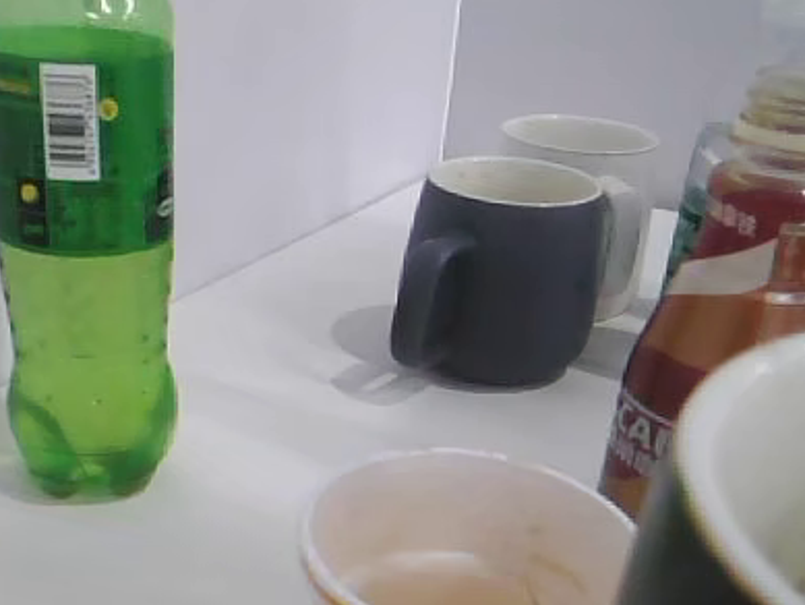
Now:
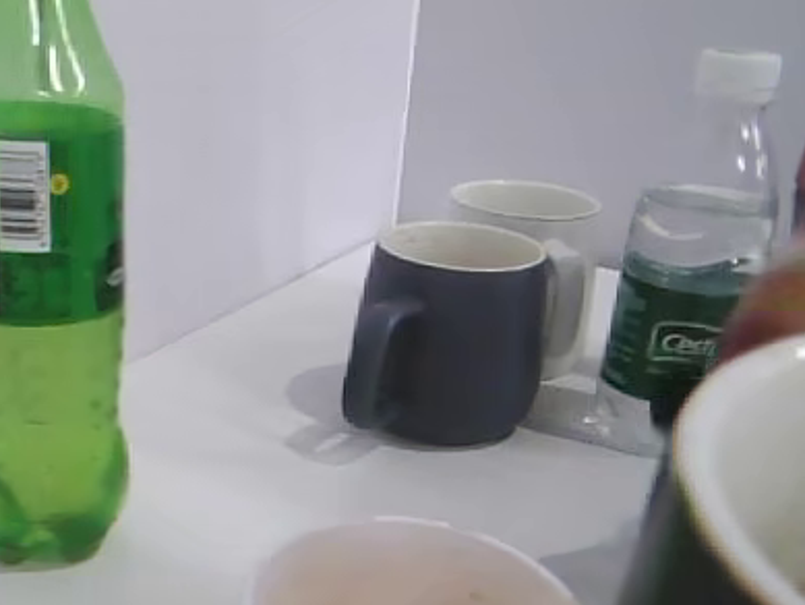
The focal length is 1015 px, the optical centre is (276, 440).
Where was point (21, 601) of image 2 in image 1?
[72, 534]
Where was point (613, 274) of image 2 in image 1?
[670, 214]
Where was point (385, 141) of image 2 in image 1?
[434, 76]
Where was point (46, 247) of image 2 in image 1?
[95, 176]
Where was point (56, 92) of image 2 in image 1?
[105, 13]
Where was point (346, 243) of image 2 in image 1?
[395, 180]
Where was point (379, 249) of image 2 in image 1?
[429, 184]
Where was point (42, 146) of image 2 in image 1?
[91, 69]
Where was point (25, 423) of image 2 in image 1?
[75, 356]
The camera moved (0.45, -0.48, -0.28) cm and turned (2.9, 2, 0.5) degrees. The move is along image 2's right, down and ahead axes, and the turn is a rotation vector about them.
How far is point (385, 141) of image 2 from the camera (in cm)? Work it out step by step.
In image 1: (434, 76)
Lens distortion: small
Corrected for the turn = (434, 76) rotated by (-2.9, -2, -0.5) degrees = (393, 133)
Disparity in x = 393 - 385 = 8 px, too small to triangulate
Depth by eye ≈ 77.4 cm
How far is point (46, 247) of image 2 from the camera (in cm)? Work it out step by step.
In image 1: (95, 176)
Lens distortion: small
Corrected for the turn = (95, 176) rotated by (-2.9, -2, -0.5) degrees = (58, 230)
Disparity in y = 230 - 247 = -17 px
Pixels from centre = 230 - 440 = -210 px
Depth = (focal length · move down - pixels from centre · move ahead) / disparity = (1015 · (-0.48) - (-210) · (-0.28)) / (-17) = (-487.2 - 58.8) / (-17) = -546 / (-17) = 32.1 cm
